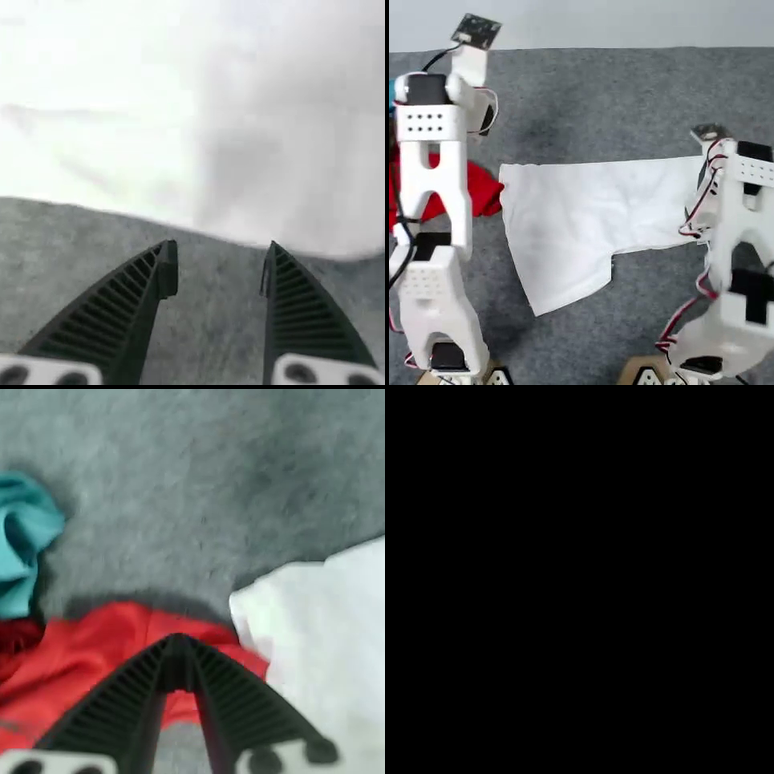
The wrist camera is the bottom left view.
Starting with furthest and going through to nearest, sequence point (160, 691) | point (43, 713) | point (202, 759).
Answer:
point (202, 759) → point (43, 713) → point (160, 691)

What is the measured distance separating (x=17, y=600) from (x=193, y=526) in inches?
4.72

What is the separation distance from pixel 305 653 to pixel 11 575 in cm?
18.9

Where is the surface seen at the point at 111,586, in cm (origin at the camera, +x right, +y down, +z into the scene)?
(-5.6, 0.4, 25.2)

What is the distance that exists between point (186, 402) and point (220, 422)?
0.089 ft

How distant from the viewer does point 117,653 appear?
0.696 feet

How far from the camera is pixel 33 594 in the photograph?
0.26m

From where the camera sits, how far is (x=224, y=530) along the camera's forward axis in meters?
0.24

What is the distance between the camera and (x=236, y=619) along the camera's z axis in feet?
0.79

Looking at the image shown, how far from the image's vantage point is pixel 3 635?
0.23 metres

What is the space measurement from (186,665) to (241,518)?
142mm

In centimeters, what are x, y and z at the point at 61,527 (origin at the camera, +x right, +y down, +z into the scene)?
(-8.4, -3.5, 23.6)

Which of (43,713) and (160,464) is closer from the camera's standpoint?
(43,713)

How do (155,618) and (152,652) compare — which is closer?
(152,652)

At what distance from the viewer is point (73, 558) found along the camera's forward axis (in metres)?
0.26

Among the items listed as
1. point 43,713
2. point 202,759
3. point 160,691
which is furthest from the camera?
point 202,759

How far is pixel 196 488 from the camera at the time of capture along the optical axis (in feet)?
0.80

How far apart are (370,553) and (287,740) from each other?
7.10 inches

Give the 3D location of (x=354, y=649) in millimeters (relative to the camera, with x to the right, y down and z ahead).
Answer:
(103, 43, 229)

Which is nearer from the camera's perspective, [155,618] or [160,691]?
[160,691]

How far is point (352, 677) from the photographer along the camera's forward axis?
0.23 meters

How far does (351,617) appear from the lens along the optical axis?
0.750 ft

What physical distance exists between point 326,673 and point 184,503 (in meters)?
0.14
